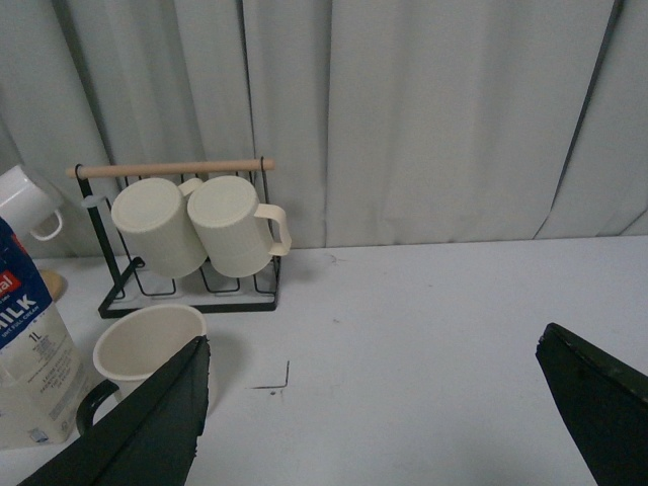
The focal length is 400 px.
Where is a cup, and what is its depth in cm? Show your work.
Location: (228, 215)
Endpoints: (219, 177), (262, 268)
Span in the image = sqrt((262 - 219)**2 + (268 - 177)**2) = 101 px
Actual span ~ 11.3 cm
Distance = focal length * actual span / span in the image = 400 * 11.3 / 101 = 44.8 cm
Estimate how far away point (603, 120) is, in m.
0.511
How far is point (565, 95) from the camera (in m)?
0.496
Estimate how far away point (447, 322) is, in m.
0.488
